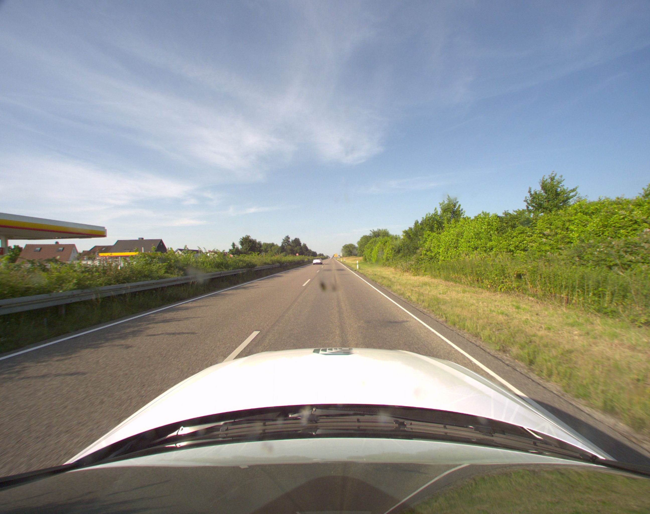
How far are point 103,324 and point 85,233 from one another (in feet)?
86.3

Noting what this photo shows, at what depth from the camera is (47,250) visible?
6446 centimetres

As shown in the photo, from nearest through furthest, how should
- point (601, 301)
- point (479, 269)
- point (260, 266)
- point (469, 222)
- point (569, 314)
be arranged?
1. point (569, 314)
2. point (601, 301)
3. point (479, 269)
4. point (469, 222)
5. point (260, 266)

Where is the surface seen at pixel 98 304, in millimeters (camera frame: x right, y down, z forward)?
(-6828, 1420, 7181)

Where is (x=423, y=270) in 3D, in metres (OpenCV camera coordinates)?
(7.26, 1.11, 18.87)

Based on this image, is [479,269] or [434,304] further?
[479,269]

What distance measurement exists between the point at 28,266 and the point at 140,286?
323cm

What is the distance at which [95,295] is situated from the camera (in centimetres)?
653

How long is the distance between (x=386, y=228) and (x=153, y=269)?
48.0 m

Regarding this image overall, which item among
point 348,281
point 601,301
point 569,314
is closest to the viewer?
point 569,314

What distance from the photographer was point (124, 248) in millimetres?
65441

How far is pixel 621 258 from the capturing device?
24.3 ft

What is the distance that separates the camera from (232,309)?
7282mm

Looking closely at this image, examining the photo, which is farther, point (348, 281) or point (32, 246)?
point (32, 246)

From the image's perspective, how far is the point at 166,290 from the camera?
9606 mm

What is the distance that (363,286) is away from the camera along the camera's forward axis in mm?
12546

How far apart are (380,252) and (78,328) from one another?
32408 mm

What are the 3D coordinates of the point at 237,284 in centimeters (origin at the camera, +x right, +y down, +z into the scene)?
(-531, 167, 1400)

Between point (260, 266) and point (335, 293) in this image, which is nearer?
point (335, 293)

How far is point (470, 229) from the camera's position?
17.6 m

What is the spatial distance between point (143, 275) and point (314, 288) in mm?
6826

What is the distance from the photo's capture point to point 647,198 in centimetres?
1027

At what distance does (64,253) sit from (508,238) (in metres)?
96.3
